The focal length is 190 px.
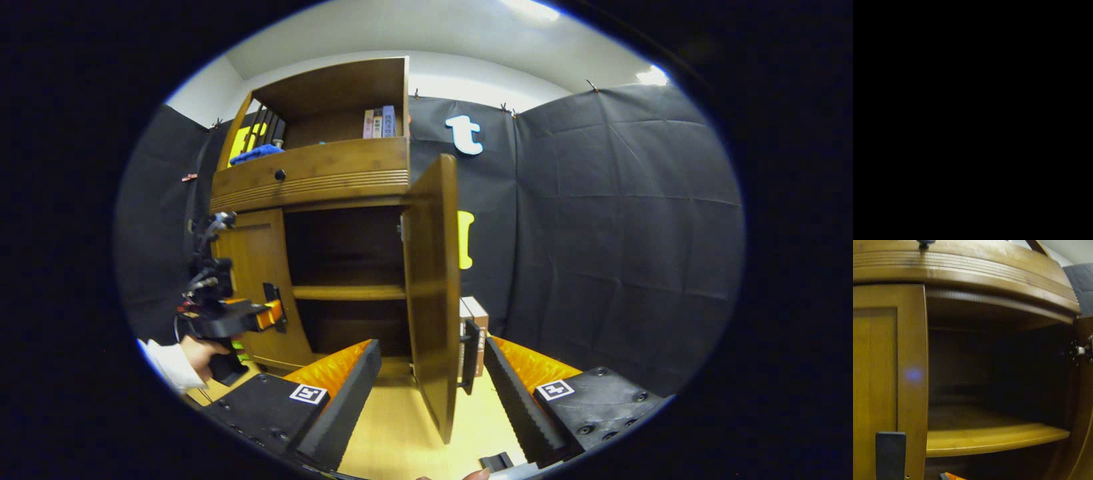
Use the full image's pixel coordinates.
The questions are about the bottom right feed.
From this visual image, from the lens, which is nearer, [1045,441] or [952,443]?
[952,443]

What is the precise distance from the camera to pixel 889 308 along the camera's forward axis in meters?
0.186

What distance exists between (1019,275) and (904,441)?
0.951ft

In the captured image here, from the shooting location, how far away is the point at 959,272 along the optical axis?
22.1 centimetres

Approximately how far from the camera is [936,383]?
0.552m

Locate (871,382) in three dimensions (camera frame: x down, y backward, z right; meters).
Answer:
(0.025, -0.171, -0.104)

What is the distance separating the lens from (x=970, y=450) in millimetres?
221

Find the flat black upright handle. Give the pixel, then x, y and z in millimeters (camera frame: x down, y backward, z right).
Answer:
[891,474], at (127, -137, -69)

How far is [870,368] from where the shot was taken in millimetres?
172

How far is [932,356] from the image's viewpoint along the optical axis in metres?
0.553

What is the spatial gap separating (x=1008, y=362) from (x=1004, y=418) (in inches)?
7.76

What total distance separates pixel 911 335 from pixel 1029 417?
1.101 feet

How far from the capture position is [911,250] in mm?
204

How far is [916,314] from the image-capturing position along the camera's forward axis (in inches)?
7.70

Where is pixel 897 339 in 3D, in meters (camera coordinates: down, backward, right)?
(-0.027, -0.186, -0.078)

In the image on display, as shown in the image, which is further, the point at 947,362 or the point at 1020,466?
the point at 947,362

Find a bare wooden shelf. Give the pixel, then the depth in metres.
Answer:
(993, 436), 0.272 metres

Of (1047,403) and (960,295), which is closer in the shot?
(960,295)

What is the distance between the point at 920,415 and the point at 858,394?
0.236 ft
